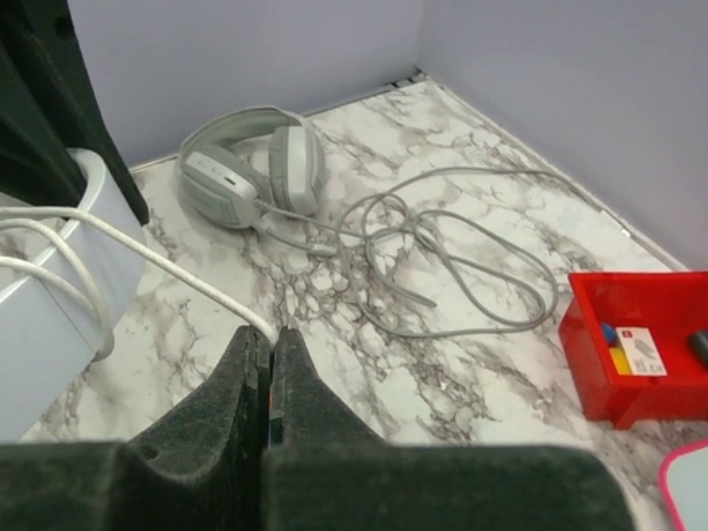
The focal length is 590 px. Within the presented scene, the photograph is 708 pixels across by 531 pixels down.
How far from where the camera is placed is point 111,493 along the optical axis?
0.032m

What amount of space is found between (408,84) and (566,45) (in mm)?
279

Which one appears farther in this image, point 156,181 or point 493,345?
point 156,181

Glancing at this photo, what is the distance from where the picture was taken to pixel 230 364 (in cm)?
11.3

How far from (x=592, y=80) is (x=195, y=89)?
0.506 meters

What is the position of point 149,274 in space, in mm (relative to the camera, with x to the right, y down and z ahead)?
(-231, 11, 643)

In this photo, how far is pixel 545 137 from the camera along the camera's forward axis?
2.625ft

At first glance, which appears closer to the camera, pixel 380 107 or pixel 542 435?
pixel 542 435

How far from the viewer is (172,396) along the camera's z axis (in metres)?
0.541

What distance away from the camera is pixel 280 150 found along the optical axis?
26.09 inches

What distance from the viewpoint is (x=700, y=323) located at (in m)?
0.596

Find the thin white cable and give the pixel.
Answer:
[181,276]

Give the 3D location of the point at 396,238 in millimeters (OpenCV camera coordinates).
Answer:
(48, -32, 694)

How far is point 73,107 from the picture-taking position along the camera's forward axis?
0.217 meters

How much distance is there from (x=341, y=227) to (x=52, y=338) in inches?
22.06

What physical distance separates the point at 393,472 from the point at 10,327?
13.7cm

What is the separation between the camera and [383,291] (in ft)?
2.091

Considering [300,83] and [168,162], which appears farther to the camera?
[300,83]
